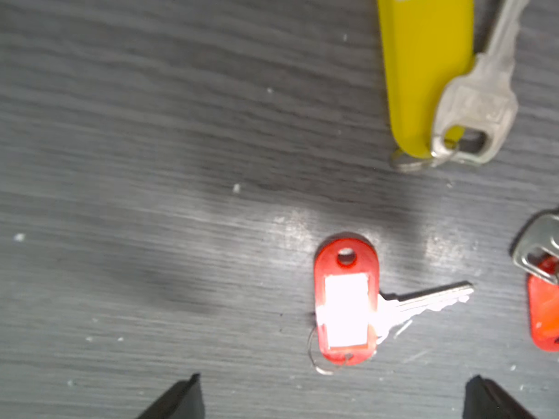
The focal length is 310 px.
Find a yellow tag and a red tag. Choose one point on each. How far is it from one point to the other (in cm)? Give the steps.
Yellow tag: pixel (425, 1), depth ≈ 6.9 cm
Red tag: pixel (345, 265), depth ≈ 10.2 cm
Difference in the image plane ≈ 6.1 cm
Depth difference = 10.2 - 6.9 = 3.3 cm
Straight-line distance = √(difference in the image plane² + depth difference²) = √(6.1² + 3.3²) = 6.9 cm
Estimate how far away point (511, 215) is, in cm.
10.1
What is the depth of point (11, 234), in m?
0.09
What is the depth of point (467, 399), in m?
0.10
